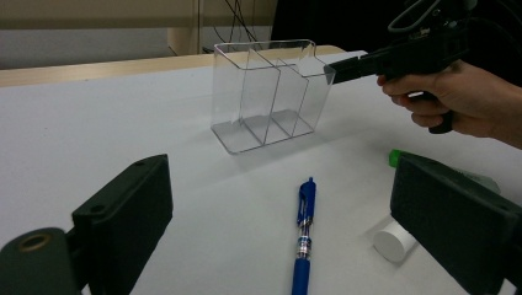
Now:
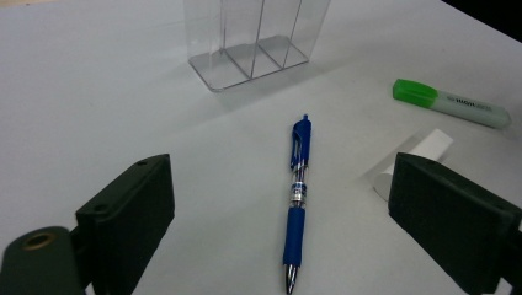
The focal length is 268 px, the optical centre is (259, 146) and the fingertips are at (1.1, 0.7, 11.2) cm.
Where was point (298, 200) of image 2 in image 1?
[303, 252]
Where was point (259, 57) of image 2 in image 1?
[271, 126]
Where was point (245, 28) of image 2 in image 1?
[261, 103]
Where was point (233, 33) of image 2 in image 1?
[251, 106]
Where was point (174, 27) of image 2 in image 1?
[202, 100]
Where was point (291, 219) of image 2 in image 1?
[297, 269]
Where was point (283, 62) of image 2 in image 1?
[292, 131]
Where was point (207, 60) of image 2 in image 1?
[227, 128]
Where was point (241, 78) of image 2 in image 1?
[256, 143]
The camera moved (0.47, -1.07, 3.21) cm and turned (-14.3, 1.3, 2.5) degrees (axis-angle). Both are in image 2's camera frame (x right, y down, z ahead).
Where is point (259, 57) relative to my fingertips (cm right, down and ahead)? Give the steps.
In image 1: (271, 126)
Lens distortion: small
Corrected for the turn = (271, 126) rotated by (14.3, -1.3, -2.5) degrees = (263, 56)
Disparity in x = 263 − 259 = 4 px, too small to triangulate
Estimated depth ≈ 25.1 cm
Right of the camera ≈ -0.1 cm
Down from the camera ≈ -8.5 cm
From the fingertips = (right, down, depth) − fingertips = (-0.1, -8.5, 25.1) − (1.1, 0.7, 11.2) = (-1.2, -9.2, 13.9) cm
Is that point where the fingertips would close? no
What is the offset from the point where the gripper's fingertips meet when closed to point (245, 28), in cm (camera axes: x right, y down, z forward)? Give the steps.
In image 1: (261, 103)
Lens distortion: small
Corrected for the turn = (261, 103) rotated by (14.3, -1.3, -2.5) degrees = (251, 30)
Disparity in x = 251 − 245 = 6 px, too small to triangulate
Estimated depth ≈ 21.5 cm
Right of the camera = (x − centre x) × depth ÷ focal length = (245 − 259) × 21.5 ÷ 268 = -1.1 cm
Down from the camera = (y − centre y) × depth ÷ focal length = (28 − 146) × 21.5 ÷ 268 = -9.5 cm
From the fingertips = (right, down, depth) − fingertips = (-1.1, -9.5, 21.5) − (1.1, 0.7, 11.2) = (-2.2, -10.2, 10.3) cm
Is that point where the fingertips would close? no
